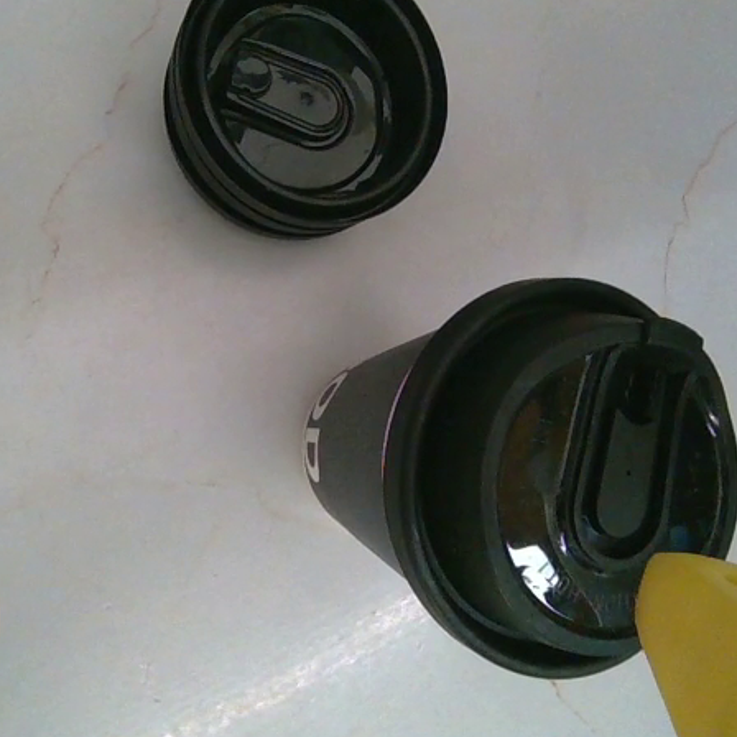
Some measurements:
Would the NumPy slice img[:, :img.shape[1] // 2] include the dark cup at (542,444)? no
If a box is put right beside the dark cup at (542,444) on its right-hand side in the picture, is it horizontally closer to the black lid at (305,91) than the dark cup at (542,444) is? no
If the black lid at (305,91) and the dark cup at (542,444) were towed in a line straight toward the camera, would the dark cup at (542,444) be in front? yes
